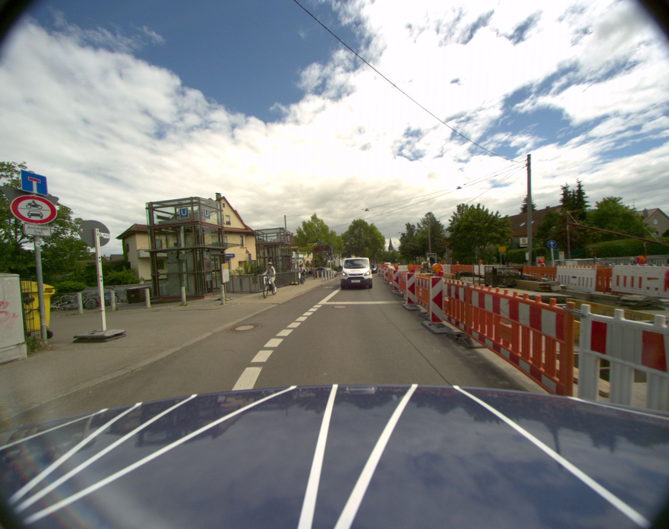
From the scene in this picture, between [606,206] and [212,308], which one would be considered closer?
[212,308]

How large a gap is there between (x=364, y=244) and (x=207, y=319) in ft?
134

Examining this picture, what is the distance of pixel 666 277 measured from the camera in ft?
22.5

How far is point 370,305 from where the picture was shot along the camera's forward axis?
30.5 ft

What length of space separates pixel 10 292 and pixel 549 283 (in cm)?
1520

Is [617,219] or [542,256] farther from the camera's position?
[617,219]

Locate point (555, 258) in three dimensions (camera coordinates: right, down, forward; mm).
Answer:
(21171, -800, 22660)

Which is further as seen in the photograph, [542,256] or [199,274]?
[542,256]

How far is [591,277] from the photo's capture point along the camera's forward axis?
28.3 feet

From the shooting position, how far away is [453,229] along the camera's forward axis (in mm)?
42951

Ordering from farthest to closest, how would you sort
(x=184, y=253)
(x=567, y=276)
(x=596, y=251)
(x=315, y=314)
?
(x=596, y=251) → (x=184, y=253) → (x=567, y=276) → (x=315, y=314)

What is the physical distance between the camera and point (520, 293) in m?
9.51

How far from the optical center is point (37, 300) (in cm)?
564

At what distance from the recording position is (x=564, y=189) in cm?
2765

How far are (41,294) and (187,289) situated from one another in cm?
647

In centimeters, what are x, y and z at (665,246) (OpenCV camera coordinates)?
(2829, -174, 2013)

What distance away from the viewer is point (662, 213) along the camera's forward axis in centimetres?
5163

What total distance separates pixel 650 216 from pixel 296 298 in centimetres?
8117

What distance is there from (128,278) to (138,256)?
10.2ft

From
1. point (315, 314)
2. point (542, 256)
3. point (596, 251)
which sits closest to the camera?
point (315, 314)

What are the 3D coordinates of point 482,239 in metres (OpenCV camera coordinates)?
(22.54, -4.28, 36.21)

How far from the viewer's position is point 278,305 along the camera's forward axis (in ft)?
31.6

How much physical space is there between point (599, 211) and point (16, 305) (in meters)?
65.2
